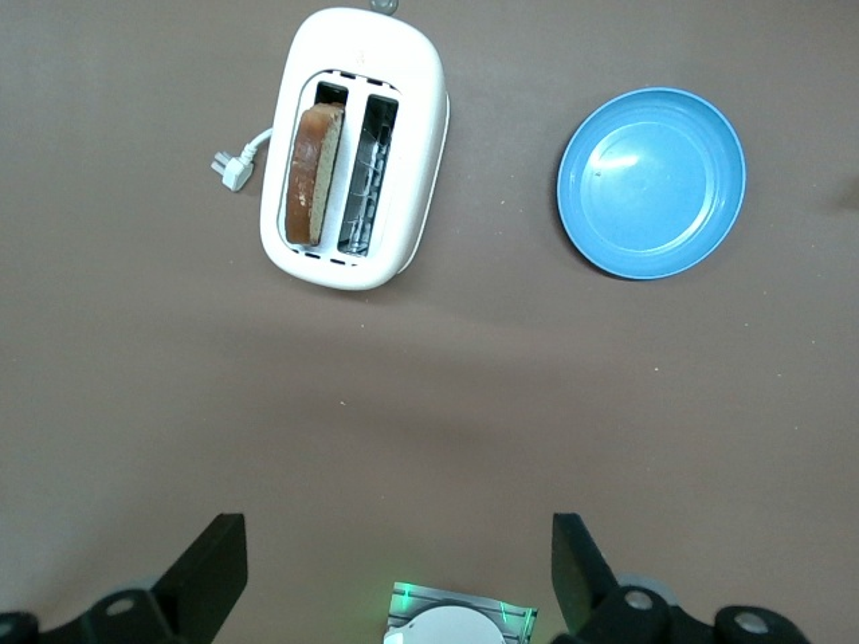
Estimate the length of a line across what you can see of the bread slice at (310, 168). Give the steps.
Real span ≈ 10.4 cm
Edge pixels: (296, 243), (324, 104)
Span in pixels = √((324 − 296)² + (243 − 104)²) = 142 px
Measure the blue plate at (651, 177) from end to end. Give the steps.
Real span ≈ 19.6 cm
Edge pixels: (582, 252), (721, 114)
Span in pixels = √((721 − 582)² + (252 − 114)²) = 196 px
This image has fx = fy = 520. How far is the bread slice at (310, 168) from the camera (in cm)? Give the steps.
Distance = focal length × real span ÷ span in pixels = 520 × 10.4 ÷ 142 = 38.1 cm
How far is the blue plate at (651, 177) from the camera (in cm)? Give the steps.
Distance = focal length × real span ÷ span in pixels = 520 × 19.6 ÷ 196 = 52.0 cm
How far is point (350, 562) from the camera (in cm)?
68.7
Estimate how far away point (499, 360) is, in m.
0.620
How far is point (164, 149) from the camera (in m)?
0.578
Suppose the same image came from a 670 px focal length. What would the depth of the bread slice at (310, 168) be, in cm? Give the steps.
Distance = focal length × real span ÷ span in pixels = 670 × 10.4 ÷ 142 = 49.1 cm
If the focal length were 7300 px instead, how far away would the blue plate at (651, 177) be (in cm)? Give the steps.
Distance = focal length × real span ÷ span in pixels = 7300 × 19.6 ÷ 196 = 730.0 cm
